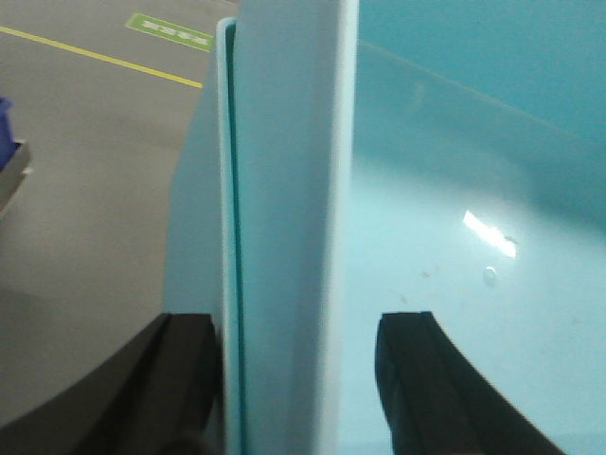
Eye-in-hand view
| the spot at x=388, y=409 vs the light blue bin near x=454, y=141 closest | the spot at x=388, y=409 |
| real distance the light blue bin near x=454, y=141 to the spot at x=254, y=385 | 183 millimetres |
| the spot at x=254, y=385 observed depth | 101 millimetres |
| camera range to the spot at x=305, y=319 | 84 millimetres |
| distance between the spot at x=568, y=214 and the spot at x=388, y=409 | 230 millimetres |
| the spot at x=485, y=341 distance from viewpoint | 220 millimetres |
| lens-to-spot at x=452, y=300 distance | 217 millimetres |
